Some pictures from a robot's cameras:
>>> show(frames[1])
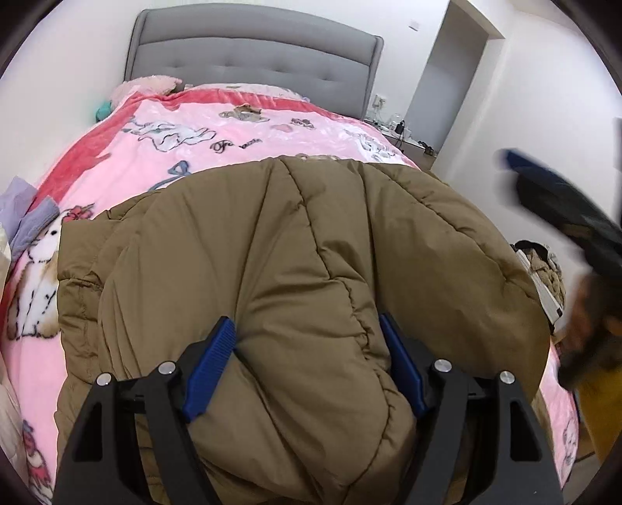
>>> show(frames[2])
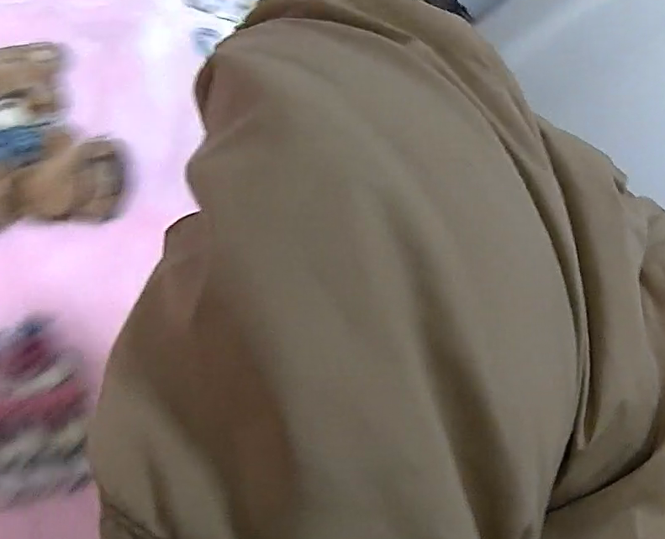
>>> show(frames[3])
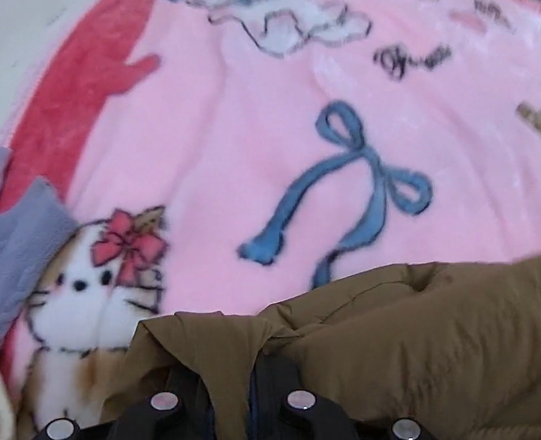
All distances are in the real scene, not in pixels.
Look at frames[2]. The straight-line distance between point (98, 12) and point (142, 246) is 0.298 metres.
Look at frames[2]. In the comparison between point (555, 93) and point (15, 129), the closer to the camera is point (15, 129).
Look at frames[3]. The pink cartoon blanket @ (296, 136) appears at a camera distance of 0.308 metres.
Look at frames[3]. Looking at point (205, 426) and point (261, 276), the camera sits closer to point (205, 426).
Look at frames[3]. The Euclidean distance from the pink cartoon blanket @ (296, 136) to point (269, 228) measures 0.099 metres.
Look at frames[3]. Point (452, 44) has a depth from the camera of 0.411 metres.
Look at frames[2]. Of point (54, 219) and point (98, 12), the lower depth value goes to point (54, 219).
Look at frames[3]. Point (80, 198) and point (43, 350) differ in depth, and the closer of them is point (43, 350).
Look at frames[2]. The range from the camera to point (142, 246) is 0.348 metres.
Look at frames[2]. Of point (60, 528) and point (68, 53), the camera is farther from point (68, 53).
